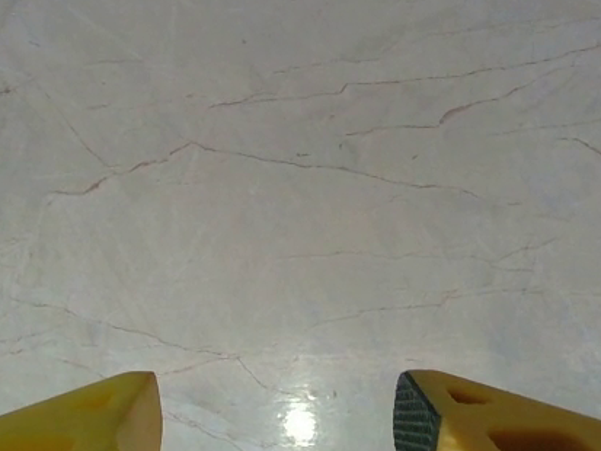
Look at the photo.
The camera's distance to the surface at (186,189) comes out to 217 millimeters.
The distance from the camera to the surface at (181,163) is 215 millimeters.
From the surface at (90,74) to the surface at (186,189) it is 59 millimeters.
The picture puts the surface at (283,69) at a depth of 200 millimeters.
